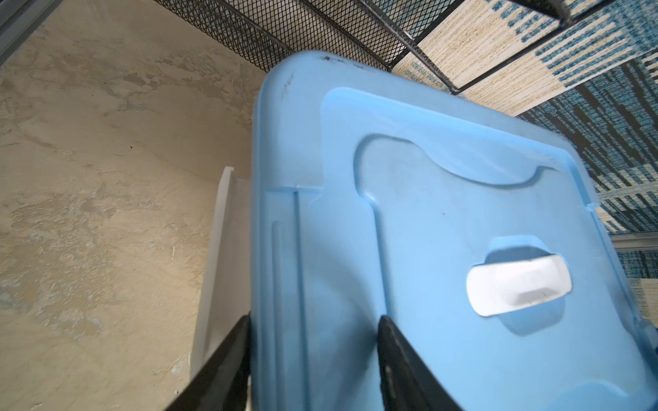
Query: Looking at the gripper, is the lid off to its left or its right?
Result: right
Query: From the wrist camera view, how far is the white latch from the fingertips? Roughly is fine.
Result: 5 inches
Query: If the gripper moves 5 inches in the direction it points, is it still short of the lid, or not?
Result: no
